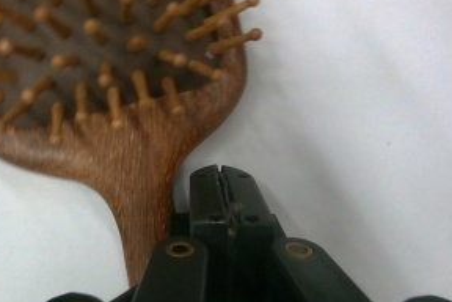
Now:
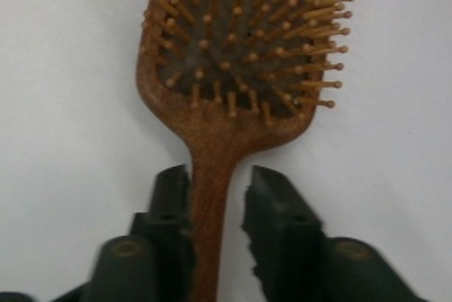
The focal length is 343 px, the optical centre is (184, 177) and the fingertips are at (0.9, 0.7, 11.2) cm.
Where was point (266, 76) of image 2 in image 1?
[138, 42]
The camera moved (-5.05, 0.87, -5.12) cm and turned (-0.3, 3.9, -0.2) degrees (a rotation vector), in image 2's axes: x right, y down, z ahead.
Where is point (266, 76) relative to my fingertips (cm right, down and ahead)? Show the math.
Match in image 1: (138, 42)
Lens distortion: small
With the camera's turn undone = (138, 42) rotated by (0.3, -3.9, 0.2) degrees = (114, 38)
Shift in x = 114 − 266 = -152 px
Pixels from centre = 114 − 184 = -70 px
Depth = (focal length × move right − pixels from centre × move ahead) ÷ shift = (343 × (-5.05) − (-70) × (-5.12)) ÷ (-152) = (-1732.15 − 358.4) ÷ (-152) = -2090.55 ÷ (-152) = 13.8 cm
Right of the camera = (x − centre x) × depth ÷ focal length = (266 − 184) × 13.8 ÷ 343 = 3.3 cm
Down from the camera = (y − centre y) × depth ÷ focal length = (76 − 177) × 13.8 ÷ 343 = -4.1 cm
Offset = (right, down, depth) − fingertips = (3.3, -4.1, 13.8) − (0.9, 0.7, 11.2) = (2.4, -4.8, 2.6) cm
If I closed now, would that point be between the fingertips? no
